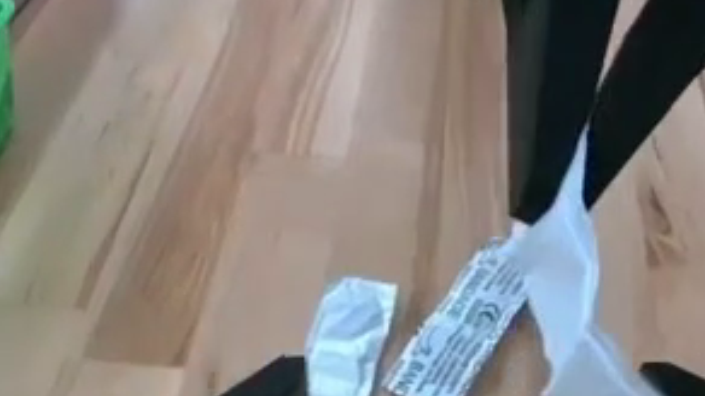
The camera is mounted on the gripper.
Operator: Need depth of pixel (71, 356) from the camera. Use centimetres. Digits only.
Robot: 28.6
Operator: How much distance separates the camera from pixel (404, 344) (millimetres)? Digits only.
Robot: 289
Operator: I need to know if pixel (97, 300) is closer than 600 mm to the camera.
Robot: yes
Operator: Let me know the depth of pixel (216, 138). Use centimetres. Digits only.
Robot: 37.2
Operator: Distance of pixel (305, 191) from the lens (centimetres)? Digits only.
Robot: 34.7
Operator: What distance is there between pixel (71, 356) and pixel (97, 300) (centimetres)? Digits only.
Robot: 2.6
